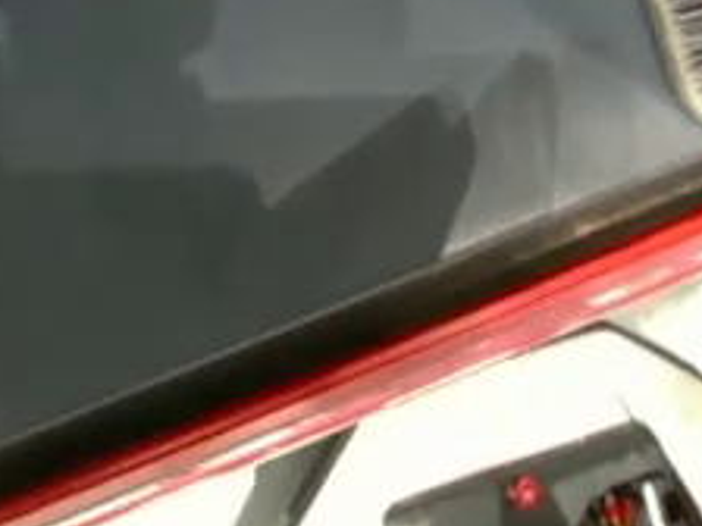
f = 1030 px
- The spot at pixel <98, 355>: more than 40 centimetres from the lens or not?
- no
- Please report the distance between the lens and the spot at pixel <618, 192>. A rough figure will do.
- 20 centimetres
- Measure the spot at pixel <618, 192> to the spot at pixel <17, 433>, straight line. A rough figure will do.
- 12 centimetres
